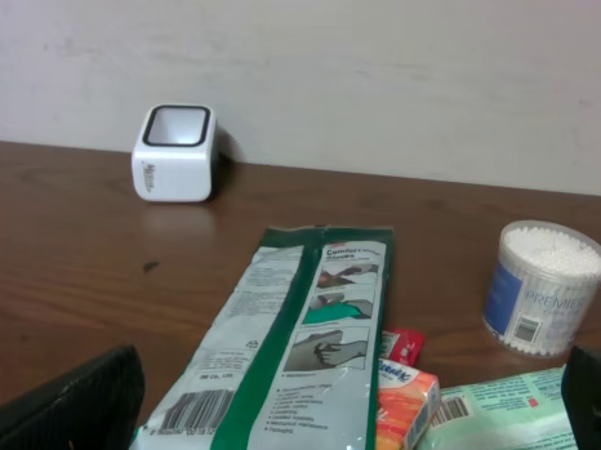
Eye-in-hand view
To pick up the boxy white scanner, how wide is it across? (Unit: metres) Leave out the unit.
0.090
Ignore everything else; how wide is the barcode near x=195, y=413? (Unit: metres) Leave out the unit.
0.035
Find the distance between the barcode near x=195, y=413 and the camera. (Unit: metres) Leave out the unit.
0.226
